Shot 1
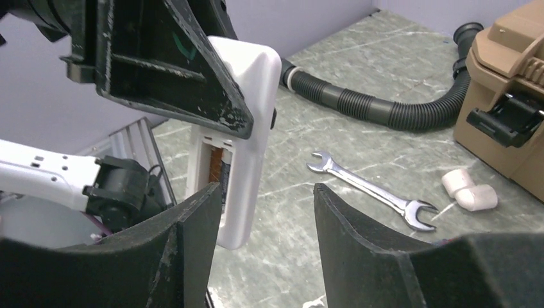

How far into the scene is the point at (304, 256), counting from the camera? Around 411mm.
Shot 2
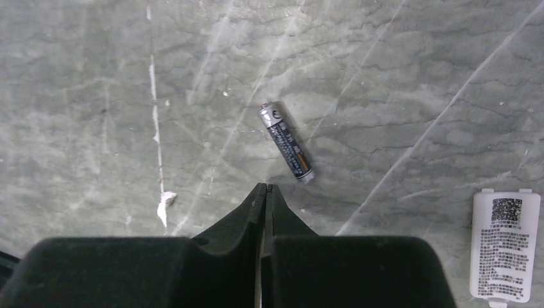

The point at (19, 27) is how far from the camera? About 162mm from the camera.
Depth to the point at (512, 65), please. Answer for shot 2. Roughly 104mm from the viewpoint.
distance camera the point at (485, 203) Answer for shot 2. Looks like 125mm.
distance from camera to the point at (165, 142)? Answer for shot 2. Approximately 165mm.
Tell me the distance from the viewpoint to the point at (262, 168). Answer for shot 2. Approximately 153mm.
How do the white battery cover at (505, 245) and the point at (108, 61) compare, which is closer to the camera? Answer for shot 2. The white battery cover at (505, 245) is closest.
